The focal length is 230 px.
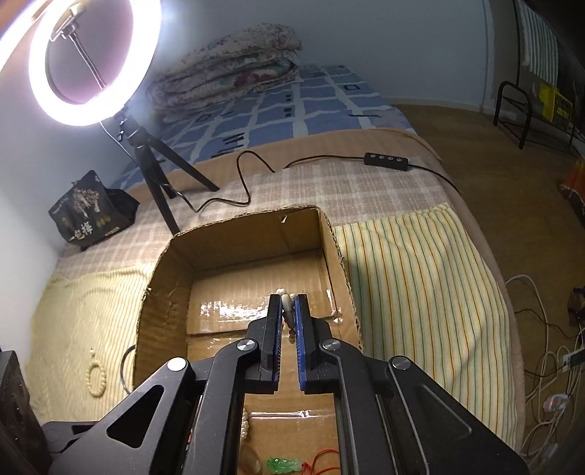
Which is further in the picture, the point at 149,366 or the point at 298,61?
the point at 298,61

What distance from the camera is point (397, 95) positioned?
46.08 inches

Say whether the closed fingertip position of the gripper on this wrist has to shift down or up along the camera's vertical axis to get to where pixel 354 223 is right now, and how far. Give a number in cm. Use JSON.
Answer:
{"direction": "up", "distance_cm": 6.0}

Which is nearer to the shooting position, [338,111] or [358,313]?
[358,313]

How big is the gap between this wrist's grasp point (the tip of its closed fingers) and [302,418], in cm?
10.6

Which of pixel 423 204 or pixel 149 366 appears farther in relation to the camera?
pixel 423 204

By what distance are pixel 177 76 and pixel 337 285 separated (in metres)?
1.086

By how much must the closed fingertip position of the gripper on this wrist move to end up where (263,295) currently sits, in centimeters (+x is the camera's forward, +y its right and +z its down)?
(8.7, -2.5, 1.4)

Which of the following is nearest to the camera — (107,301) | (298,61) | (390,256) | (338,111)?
(390,256)

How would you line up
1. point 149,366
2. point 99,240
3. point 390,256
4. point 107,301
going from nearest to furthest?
point 149,366 → point 390,256 → point 107,301 → point 99,240

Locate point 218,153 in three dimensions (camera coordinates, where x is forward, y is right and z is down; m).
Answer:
(0.496, -0.167, -0.217)

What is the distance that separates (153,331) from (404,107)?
1.693 meters

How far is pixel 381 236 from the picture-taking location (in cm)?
22.8

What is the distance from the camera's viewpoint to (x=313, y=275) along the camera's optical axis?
8.53 inches

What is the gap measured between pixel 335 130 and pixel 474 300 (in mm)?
415

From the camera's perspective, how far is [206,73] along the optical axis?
731 mm

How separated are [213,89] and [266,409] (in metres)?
1.094

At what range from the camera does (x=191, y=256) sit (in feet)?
0.774

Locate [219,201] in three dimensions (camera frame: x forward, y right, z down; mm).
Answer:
(344, -109, -66)

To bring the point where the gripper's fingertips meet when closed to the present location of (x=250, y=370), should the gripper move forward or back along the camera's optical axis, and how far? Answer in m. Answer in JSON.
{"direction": "back", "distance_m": 0.060}

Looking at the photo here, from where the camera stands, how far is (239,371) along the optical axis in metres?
0.066

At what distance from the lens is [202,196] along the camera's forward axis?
0.372 metres

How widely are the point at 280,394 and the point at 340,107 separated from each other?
2.103 ft

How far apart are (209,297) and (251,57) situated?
94.6 centimetres

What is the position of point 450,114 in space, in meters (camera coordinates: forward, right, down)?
(1.050, 1.122, -0.888)

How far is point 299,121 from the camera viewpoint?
51.2 cm

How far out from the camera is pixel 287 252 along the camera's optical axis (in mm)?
238
